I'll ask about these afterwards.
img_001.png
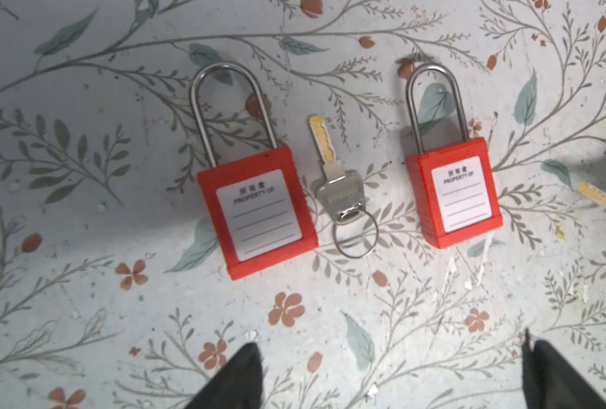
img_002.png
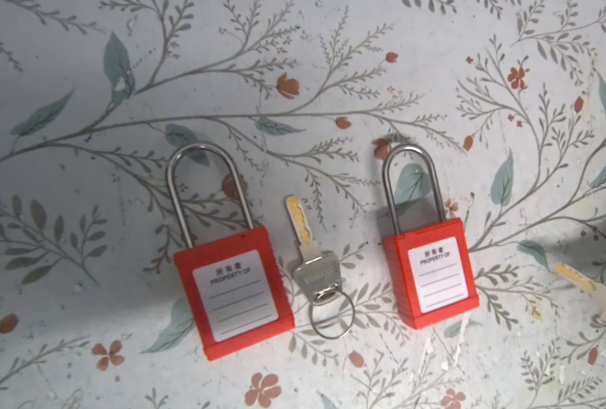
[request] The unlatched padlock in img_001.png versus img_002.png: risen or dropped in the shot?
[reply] Risen
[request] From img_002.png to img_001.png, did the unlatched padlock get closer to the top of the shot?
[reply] Yes
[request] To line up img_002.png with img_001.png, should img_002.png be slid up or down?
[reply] Up
